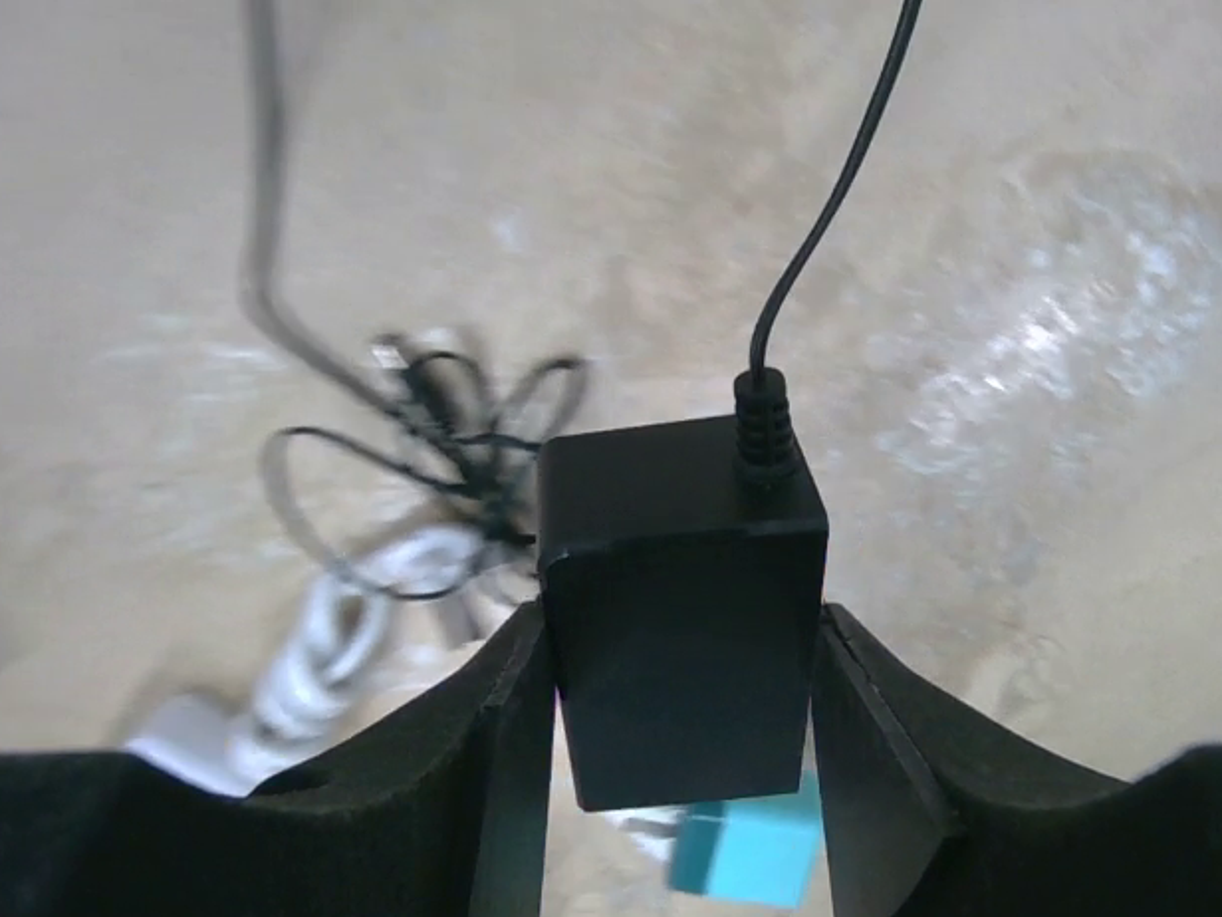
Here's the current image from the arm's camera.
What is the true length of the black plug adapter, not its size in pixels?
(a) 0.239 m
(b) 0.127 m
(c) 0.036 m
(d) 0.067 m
(d) 0.067 m
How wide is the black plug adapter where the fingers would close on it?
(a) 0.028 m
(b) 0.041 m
(b) 0.041 m
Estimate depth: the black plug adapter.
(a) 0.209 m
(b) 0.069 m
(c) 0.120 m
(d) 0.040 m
(c) 0.120 m
